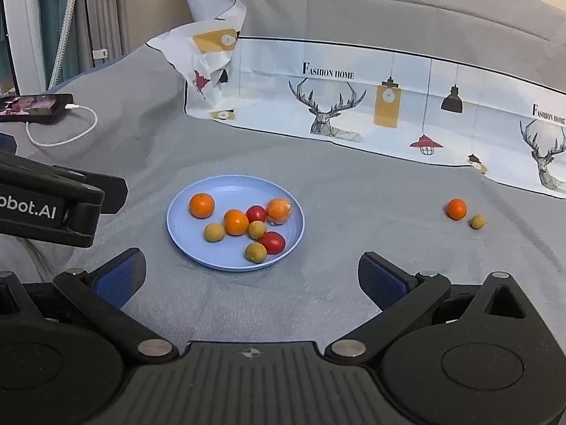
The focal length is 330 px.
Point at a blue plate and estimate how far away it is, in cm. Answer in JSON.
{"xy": [239, 192], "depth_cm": 53.4}
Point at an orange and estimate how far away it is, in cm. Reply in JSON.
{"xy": [200, 202], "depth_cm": 47.9}
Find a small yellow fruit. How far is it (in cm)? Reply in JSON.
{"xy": [215, 232], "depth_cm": 44.2}
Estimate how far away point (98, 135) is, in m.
0.473
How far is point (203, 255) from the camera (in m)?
0.427
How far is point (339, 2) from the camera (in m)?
0.685
